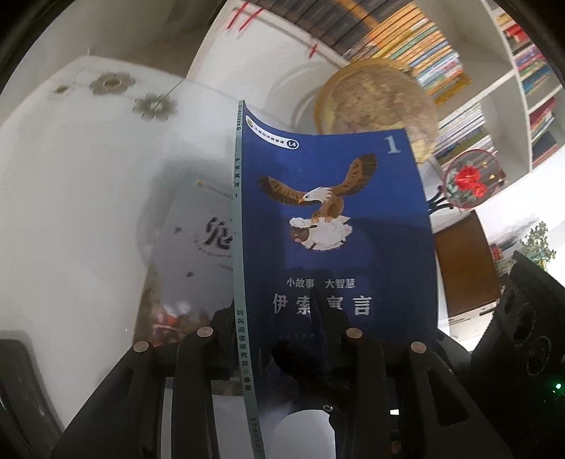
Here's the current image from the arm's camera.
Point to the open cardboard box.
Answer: Not in the image
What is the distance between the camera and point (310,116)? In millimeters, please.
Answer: 397
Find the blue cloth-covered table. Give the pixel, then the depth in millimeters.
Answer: Not in the image
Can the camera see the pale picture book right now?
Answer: Yes
